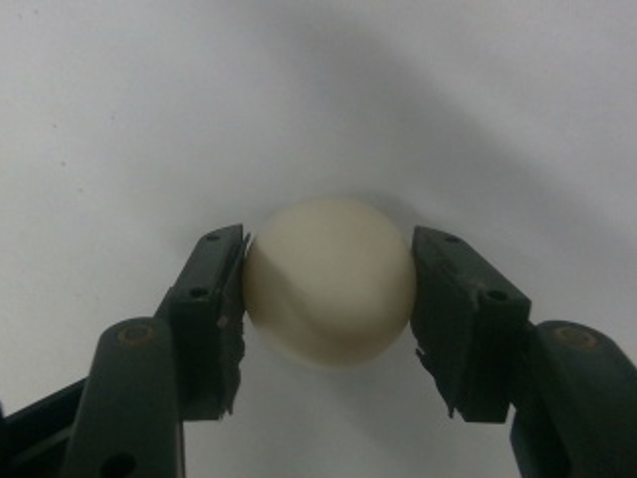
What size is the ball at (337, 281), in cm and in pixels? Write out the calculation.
Actual span ≈ 3.4 cm
Edge pixels: (245, 281), (415, 281)
Span in pixels = 415 − 245 = 170 px
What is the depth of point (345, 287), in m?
0.077
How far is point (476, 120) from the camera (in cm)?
12.5
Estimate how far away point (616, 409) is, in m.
0.052
